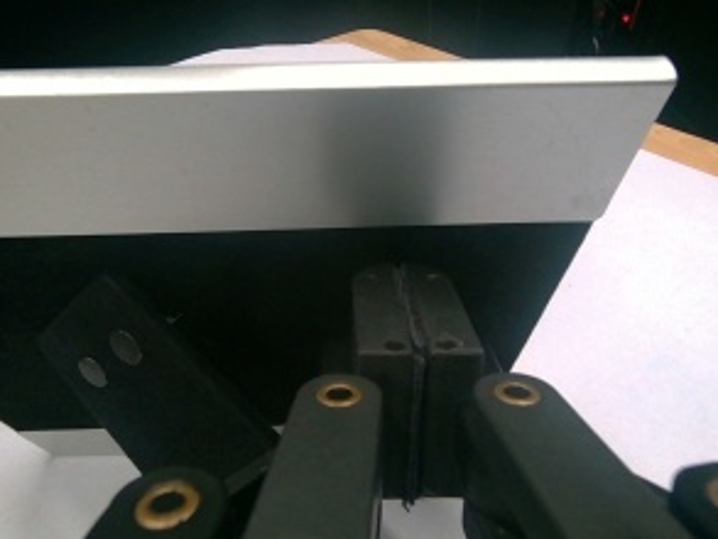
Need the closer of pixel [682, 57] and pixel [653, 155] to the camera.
Pixel [653, 155].

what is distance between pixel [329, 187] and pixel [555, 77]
3.6 cm.

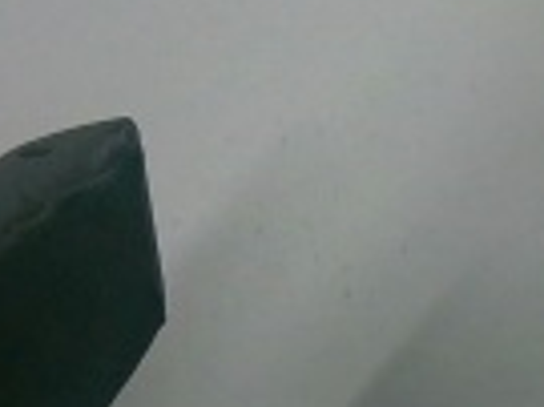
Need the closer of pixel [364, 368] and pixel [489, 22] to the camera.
Pixel [364, 368].

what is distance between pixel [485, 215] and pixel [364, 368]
2.9 cm.

